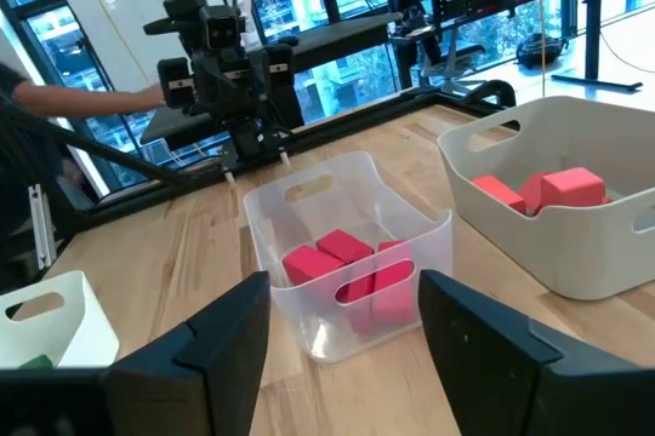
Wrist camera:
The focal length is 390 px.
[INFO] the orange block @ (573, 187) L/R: right
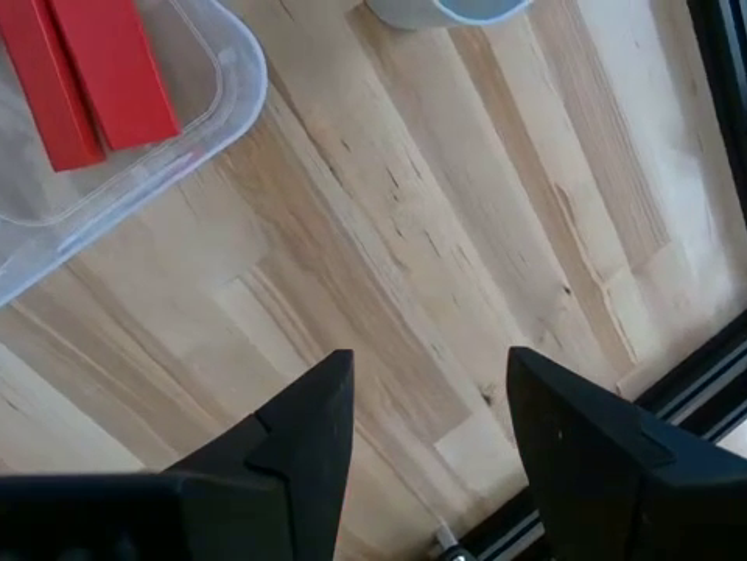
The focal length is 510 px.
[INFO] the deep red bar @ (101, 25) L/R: left
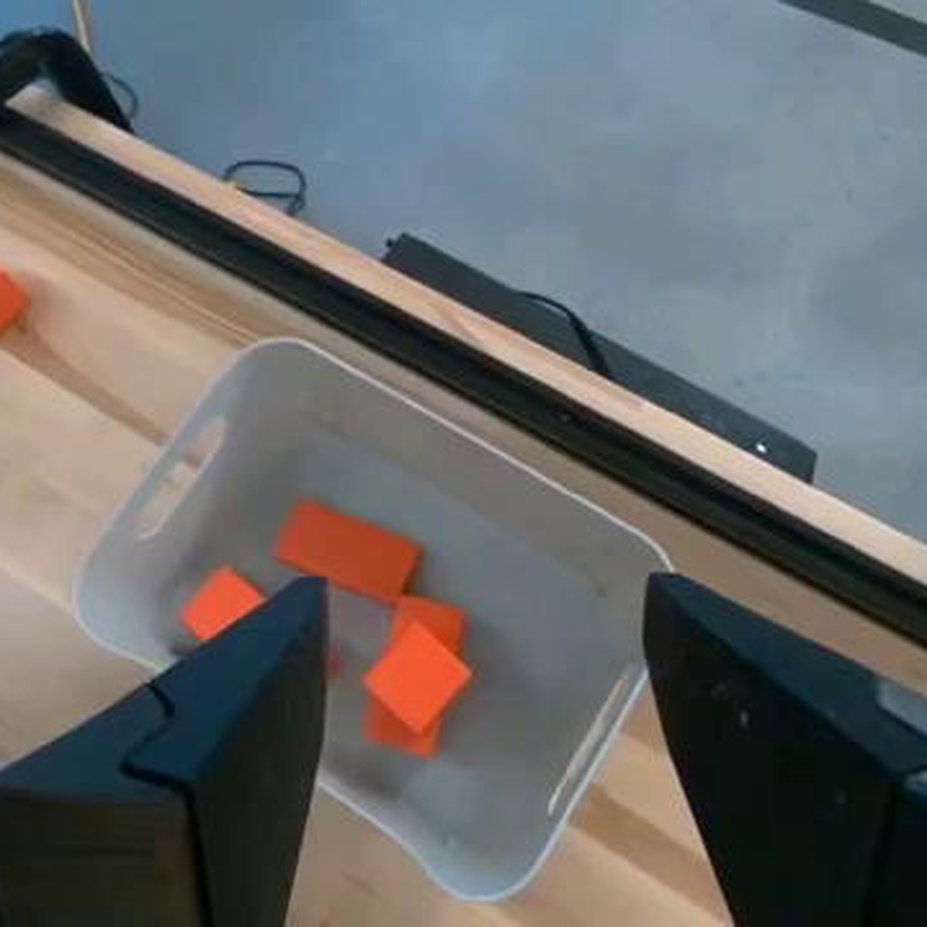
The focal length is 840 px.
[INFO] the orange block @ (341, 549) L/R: left
